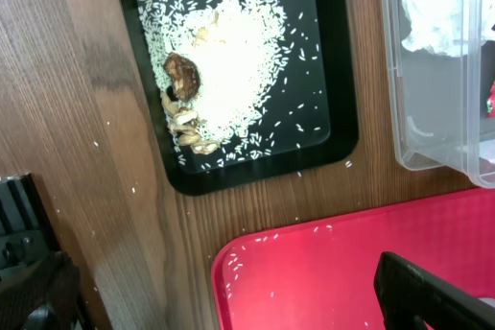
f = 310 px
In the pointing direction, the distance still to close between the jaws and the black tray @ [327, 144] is 241 mm.
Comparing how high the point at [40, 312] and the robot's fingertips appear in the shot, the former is lower.
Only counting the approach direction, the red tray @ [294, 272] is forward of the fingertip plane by 209 mm.
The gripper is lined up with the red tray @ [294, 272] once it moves 82 mm to the right and 221 mm down.
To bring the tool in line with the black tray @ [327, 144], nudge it right.
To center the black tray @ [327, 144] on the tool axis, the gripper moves 110 mm to the right and 64 mm down.
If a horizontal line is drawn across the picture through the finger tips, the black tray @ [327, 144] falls above it.
